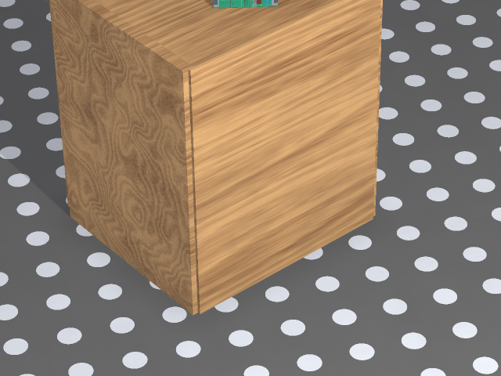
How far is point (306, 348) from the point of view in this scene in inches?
73.29

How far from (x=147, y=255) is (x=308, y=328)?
186mm

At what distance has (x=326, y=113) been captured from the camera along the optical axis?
188.9cm

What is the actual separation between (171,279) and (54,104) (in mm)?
391

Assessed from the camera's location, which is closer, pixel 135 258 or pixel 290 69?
pixel 290 69

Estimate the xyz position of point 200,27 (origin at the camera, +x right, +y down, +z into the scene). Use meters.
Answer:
(-0.049, -0.154, 1.785)

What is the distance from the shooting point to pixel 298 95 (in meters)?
1.846

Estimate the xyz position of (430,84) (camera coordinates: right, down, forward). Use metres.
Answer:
(0.217, -0.124, 2.236)

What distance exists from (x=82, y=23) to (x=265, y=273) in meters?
0.331

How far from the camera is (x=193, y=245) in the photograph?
6.080ft

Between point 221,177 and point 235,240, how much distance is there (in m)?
0.088

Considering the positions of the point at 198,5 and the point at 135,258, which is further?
the point at 135,258

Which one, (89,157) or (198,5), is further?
(89,157)

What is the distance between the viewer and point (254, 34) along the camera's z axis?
1775 mm

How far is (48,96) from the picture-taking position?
222.6 centimetres

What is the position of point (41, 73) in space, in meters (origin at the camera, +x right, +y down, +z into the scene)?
(-0.255, -0.140, 2.267)

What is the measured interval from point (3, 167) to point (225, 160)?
1.284 feet

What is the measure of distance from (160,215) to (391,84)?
18.64 inches

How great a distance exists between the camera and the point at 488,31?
7.643 feet

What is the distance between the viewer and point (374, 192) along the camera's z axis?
79.26 inches

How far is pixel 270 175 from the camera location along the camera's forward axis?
187.6 cm
